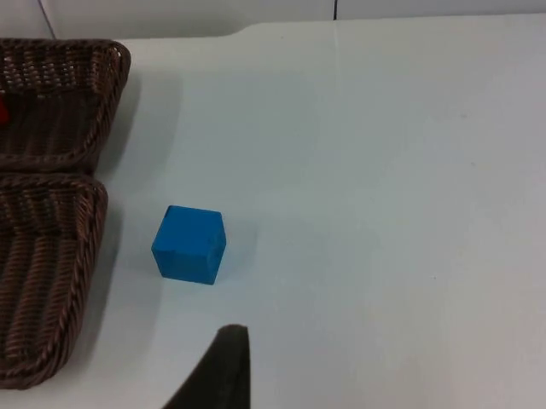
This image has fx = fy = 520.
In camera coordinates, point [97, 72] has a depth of 60.4 cm.
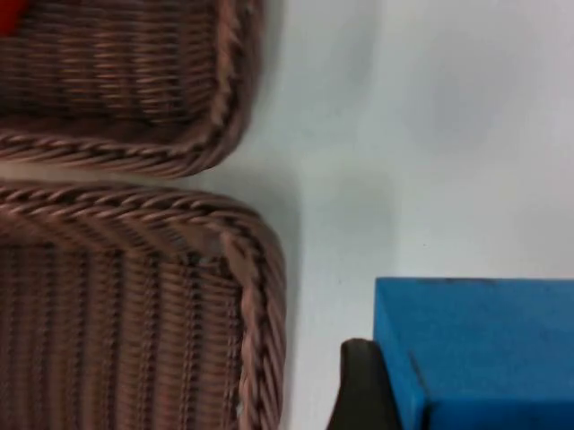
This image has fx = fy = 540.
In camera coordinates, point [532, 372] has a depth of 8.5 cm.
